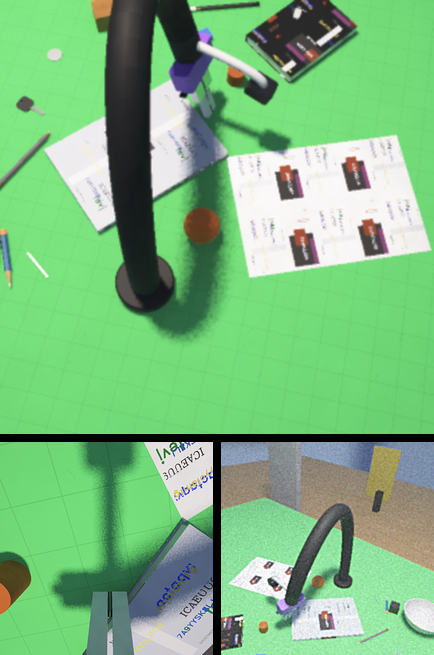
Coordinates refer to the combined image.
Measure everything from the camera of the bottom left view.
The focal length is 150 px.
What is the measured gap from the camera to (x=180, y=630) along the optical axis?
5.32 inches

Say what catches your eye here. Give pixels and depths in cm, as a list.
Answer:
- book (191,600): 12.6 cm

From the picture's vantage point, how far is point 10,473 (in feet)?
0.357

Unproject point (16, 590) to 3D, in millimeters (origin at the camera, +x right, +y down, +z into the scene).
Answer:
(-67, 31, 112)

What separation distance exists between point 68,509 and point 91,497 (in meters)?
0.020

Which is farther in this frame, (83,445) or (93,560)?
(93,560)

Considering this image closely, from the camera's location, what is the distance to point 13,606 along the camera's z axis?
14.3cm

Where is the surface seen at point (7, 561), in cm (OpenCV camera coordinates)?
(-8.2, 1.1, 12.6)

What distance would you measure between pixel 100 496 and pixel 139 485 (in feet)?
0.102

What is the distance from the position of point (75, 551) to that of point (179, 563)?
0.085 meters

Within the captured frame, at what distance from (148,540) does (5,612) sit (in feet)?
0.490

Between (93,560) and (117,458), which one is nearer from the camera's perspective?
(117,458)

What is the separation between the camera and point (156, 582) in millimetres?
120

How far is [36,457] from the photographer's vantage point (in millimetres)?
106

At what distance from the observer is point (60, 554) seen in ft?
0.418

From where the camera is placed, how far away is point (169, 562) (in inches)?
4.52

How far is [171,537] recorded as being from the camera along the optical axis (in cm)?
12.2
